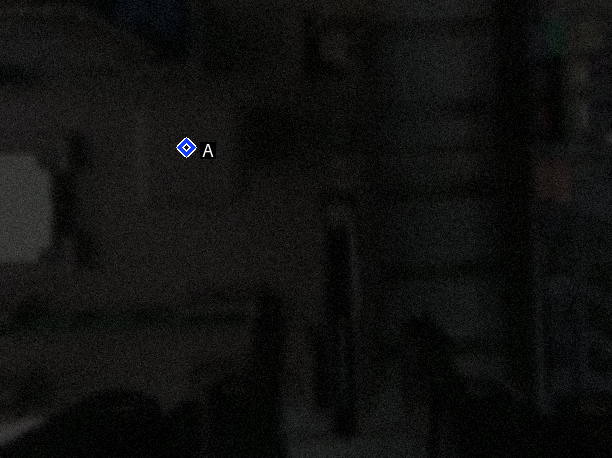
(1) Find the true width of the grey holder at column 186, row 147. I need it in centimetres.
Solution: 3.0 centimetres
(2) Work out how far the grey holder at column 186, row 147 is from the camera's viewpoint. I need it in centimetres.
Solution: 17.2 centimetres
